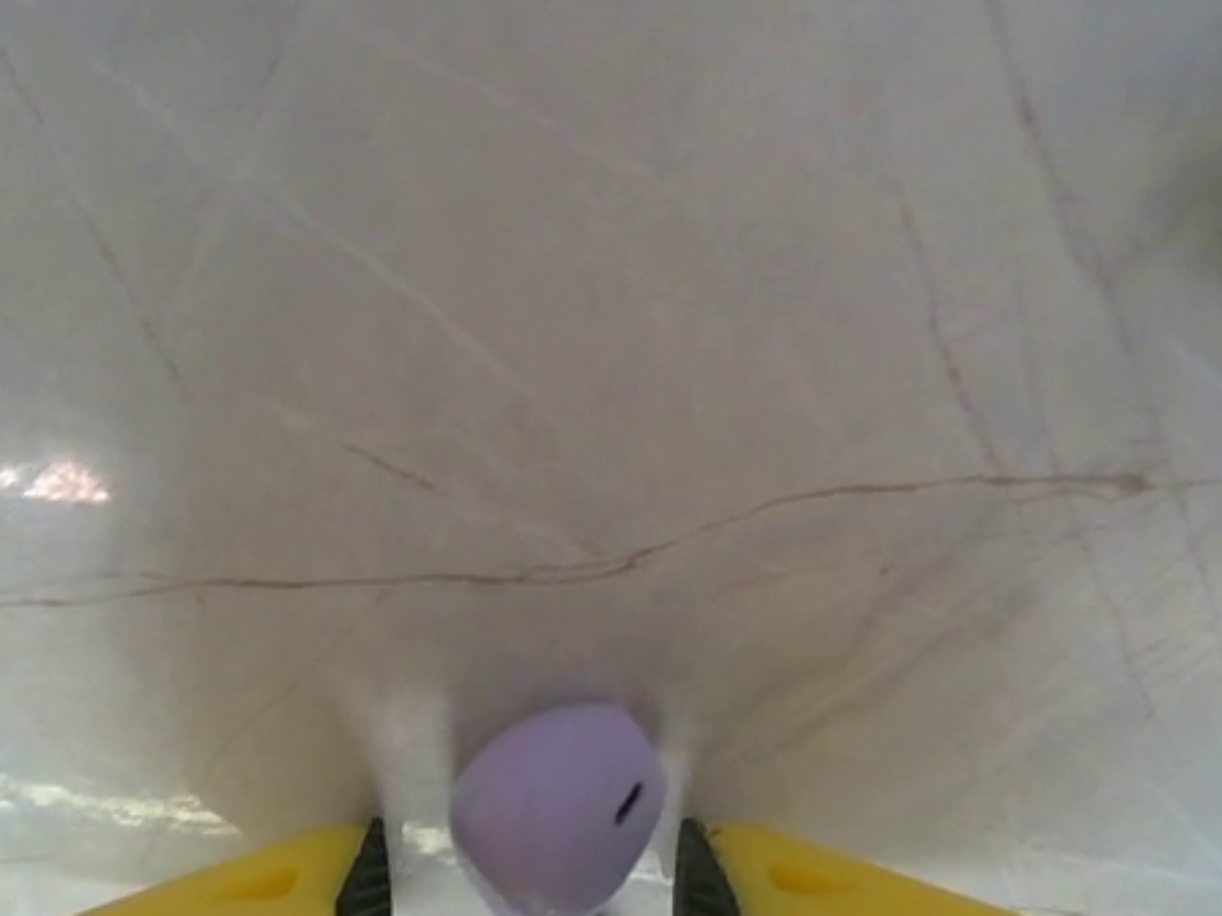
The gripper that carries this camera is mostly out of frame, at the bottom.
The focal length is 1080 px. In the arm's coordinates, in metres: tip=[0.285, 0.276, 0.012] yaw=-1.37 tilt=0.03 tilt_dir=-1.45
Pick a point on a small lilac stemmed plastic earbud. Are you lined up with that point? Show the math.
Small lilac stemmed plastic earbud: pixel (561, 799)
Going straight down, the gripper lands at: (531, 879)
Gap right in the image ≈ 0.002 m
Gap up in the image ≈ 0.015 m
Image right, in the arm's axes = (cos(yaw), sin(yaw)) = (cos(-1.37), sin(-1.37)) = (0.199, -0.980)
Image up, in the arm's axes = (-sin(yaw), cos(yaw)) = (0.980, 0.199)
Move = gap right * image right + gap up * image up = 0.002 * (0.199, -0.980) + 0.015 * (0.980, 0.199) = (0.015, 0.001) m
Goal = tip + move = (0.285, 0.276) + (0.015, 0.001) = (0.300, 0.277) m
Distance to move = sqrt(0.015^2 + 0.001^2) = 0.015 m
Lined up (within 0.02 m)? 0.015 < 0.02, so yes
